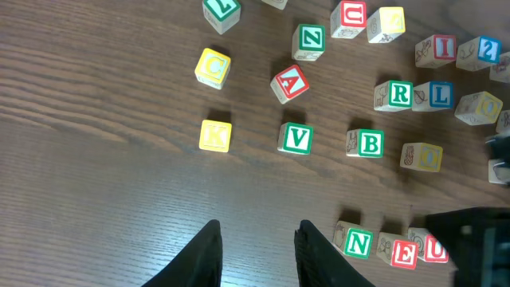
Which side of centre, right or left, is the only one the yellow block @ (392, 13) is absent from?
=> left
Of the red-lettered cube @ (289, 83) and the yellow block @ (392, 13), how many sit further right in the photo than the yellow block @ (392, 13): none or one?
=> none
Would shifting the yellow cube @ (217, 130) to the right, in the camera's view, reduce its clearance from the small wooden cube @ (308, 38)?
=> yes
